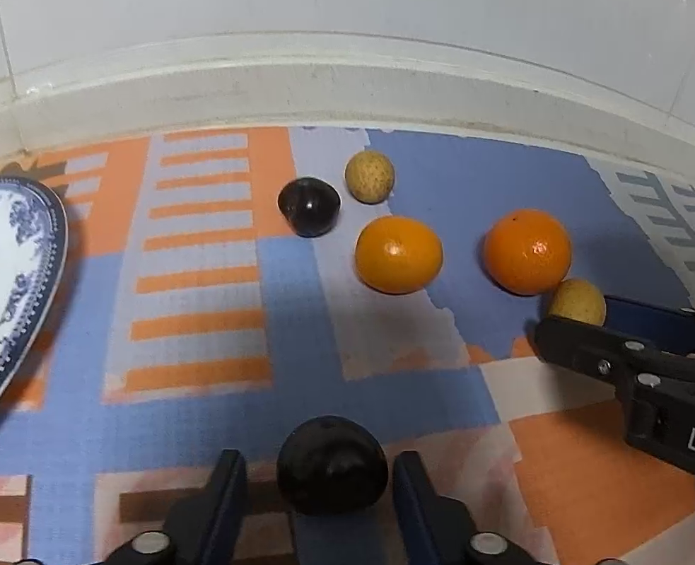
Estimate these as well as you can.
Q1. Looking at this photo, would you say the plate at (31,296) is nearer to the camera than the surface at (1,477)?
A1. no

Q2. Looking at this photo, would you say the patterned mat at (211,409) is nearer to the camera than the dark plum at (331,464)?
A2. no

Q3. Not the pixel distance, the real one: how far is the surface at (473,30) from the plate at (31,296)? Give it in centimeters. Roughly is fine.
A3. 33 centimeters

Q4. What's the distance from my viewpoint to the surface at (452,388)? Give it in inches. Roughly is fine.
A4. 6 inches

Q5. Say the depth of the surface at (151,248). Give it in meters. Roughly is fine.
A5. 0.18 meters

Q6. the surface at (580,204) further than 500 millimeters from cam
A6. no

